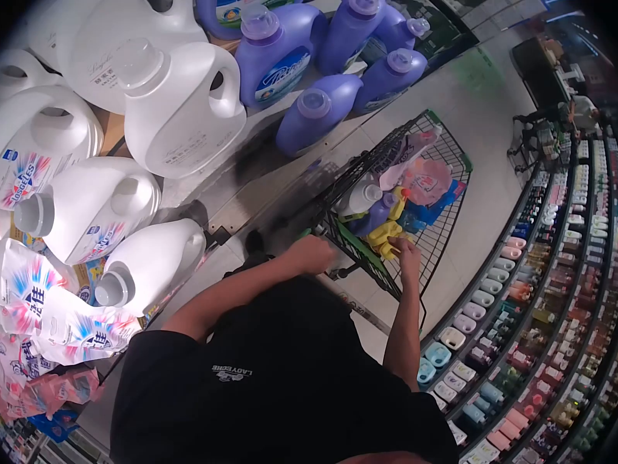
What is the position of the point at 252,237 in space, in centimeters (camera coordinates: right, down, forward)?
(-34.6, 2.9, 142.6)

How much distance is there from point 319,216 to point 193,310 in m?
1.09

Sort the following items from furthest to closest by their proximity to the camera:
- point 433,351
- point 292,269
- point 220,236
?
point 433,351, point 220,236, point 292,269

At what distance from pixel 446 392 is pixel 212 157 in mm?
1967

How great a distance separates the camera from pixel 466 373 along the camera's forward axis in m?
1.23

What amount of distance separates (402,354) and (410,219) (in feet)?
2.20

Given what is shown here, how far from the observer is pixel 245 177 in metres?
0.60

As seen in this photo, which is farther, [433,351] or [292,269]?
[433,351]

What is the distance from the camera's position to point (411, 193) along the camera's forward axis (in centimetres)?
91.5

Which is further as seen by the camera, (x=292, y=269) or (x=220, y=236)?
(x=220, y=236)

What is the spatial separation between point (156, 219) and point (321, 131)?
409 mm

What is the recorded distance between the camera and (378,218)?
0.93 metres

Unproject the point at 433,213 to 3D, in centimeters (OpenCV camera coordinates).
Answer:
(53.8, -8.5, 92.7)

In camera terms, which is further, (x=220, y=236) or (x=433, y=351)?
(x=433, y=351)

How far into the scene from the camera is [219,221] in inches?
23.37

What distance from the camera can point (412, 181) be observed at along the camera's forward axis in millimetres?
959

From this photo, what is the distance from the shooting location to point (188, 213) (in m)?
0.57

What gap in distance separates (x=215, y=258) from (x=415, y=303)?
1.16 metres

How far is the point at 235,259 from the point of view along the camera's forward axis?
137.6cm

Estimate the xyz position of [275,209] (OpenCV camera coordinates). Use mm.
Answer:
(-208, -138, 1456)

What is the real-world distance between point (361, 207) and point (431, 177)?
1.377 feet

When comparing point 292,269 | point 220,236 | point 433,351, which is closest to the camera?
point 292,269

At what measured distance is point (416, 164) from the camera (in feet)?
3.37
